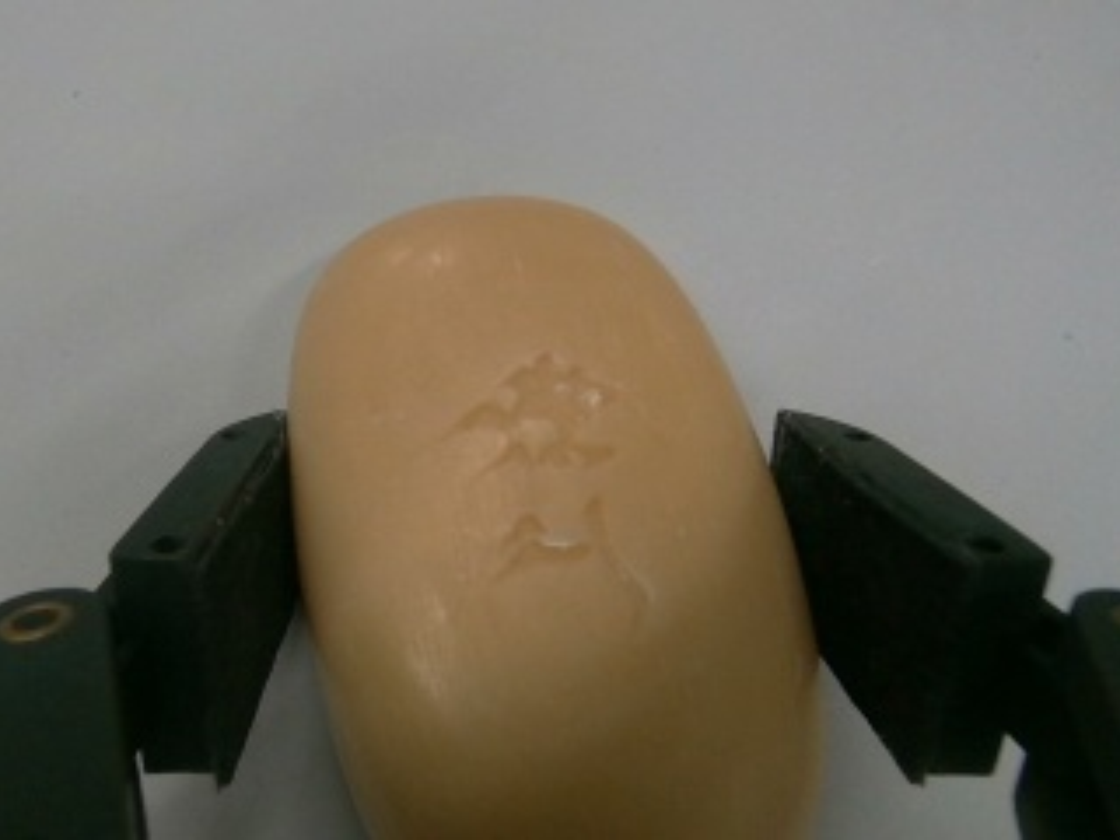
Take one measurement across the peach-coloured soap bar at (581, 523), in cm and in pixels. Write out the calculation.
Physical span: about 5.3 cm
Edge pixels: (301, 552), (778, 504)
Span in the image = sqrt((778 - 301)^2 + (552 - 504)^2) = 479 px
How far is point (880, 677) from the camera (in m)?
0.076
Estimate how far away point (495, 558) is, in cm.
7.4
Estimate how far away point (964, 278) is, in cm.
12.4
